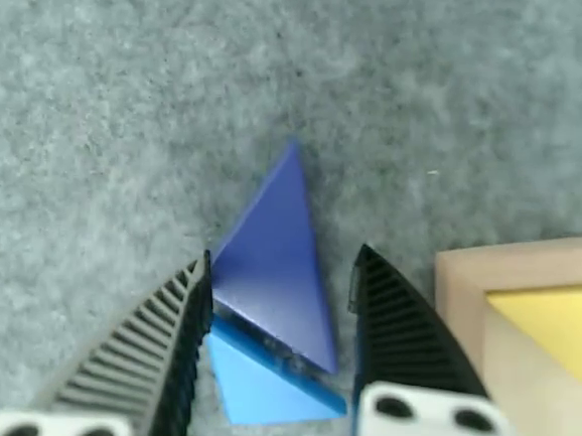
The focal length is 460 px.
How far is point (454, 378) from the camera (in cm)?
8.0
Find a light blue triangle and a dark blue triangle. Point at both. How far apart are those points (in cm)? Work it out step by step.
Light blue triangle: at (260, 384), depth ≈ 12.6 cm
Dark blue triangle: at (275, 270), depth ≈ 11.8 cm
Gap across the image ≈ 3.3 cm
Depth gap = 12.6 - 11.8 = 0.8 cm
Total distance = √(gap across the image² + depth gap²) = √(3.3² + 0.8²) = 3.4 cm
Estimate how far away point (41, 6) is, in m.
0.120
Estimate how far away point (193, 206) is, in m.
0.129
